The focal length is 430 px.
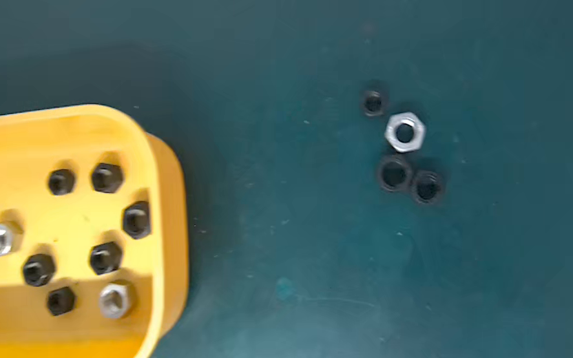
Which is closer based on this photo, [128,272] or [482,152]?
[482,152]

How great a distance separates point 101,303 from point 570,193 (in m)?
0.337

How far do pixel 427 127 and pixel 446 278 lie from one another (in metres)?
0.097

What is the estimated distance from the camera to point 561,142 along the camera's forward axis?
0.953ft

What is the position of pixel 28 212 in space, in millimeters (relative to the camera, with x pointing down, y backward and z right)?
(25, -361, -215)

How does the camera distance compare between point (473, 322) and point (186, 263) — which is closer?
point (473, 322)

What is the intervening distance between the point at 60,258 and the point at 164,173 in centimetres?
13.6

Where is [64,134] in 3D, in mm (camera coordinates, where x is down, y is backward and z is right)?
(-33, -332, -171)

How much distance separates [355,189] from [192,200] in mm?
125

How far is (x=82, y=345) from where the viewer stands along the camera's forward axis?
1.103 feet

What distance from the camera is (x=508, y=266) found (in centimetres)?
29.2

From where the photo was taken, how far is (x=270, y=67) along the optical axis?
33.2cm

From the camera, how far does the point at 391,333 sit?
0.304 meters

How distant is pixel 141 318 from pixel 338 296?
0.491 ft

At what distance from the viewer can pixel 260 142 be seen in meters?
0.330

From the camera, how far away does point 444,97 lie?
1.005 ft

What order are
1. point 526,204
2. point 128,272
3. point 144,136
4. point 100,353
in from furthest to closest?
point 128,272, point 100,353, point 526,204, point 144,136

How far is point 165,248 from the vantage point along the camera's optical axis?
0.898 ft

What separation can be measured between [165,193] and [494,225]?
0.721ft

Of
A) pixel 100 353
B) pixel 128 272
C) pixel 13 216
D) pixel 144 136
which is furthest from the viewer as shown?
pixel 13 216

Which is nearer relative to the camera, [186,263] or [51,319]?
[186,263]

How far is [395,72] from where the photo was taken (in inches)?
12.37

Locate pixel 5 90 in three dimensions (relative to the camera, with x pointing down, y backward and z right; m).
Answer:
(-0.073, -0.378, -0.249)
